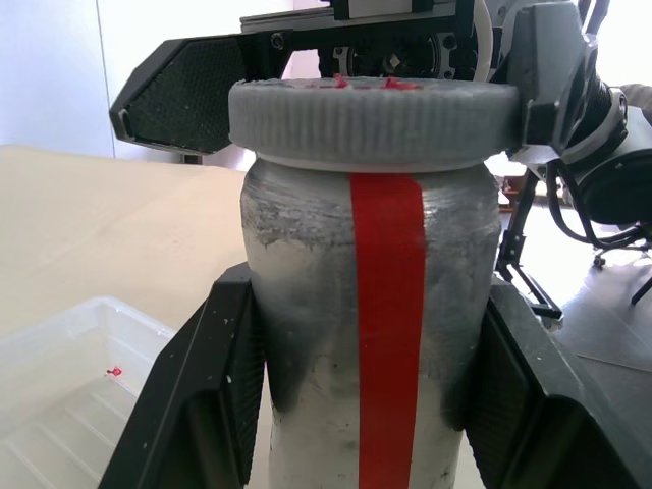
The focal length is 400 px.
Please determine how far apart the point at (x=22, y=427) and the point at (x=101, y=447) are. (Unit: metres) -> 0.047 m.
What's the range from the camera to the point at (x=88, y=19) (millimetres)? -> 880 mm.
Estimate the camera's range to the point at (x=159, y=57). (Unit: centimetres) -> 8.7 cm.
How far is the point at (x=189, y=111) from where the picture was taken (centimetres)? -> 9.4 cm.
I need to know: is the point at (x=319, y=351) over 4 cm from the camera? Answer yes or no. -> Yes.
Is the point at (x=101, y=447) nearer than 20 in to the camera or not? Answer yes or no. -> Yes.
